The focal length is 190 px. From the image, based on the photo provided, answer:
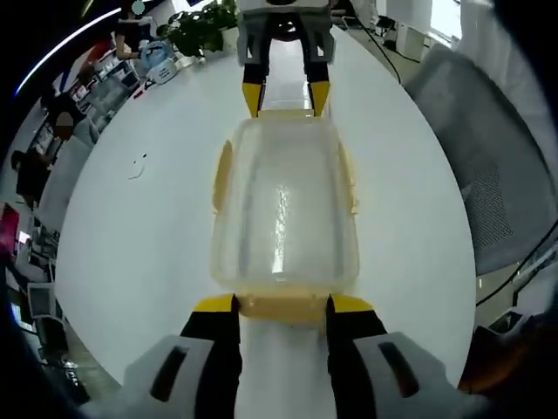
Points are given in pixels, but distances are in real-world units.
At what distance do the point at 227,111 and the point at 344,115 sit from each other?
220 millimetres

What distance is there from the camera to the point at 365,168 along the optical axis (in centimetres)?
22.1

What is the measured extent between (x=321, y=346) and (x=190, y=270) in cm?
17.3

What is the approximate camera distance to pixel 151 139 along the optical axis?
13.10 inches

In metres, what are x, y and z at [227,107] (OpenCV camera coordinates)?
(-0.109, -0.203, 0.319)

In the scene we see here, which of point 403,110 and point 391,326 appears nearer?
point 391,326

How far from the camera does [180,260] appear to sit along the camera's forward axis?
204 millimetres

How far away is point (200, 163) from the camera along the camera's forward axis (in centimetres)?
26.4

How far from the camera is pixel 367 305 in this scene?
83mm

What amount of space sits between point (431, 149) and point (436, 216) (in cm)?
12.4

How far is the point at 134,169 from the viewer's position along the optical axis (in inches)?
11.75

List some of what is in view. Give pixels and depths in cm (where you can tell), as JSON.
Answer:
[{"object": "chair", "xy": [488, 166]}, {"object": "plant", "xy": [202, 28]}, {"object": "table", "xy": [131, 262], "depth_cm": 21.2}, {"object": "container", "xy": [284, 215]}]

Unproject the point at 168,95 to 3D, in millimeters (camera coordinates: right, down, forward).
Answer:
(-373, -371, 432)

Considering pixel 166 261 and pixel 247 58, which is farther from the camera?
pixel 166 261

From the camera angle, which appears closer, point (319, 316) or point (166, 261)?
point (319, 316)

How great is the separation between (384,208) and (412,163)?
0.317 ft

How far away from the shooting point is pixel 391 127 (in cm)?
24.7

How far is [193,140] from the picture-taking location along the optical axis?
0.956ft
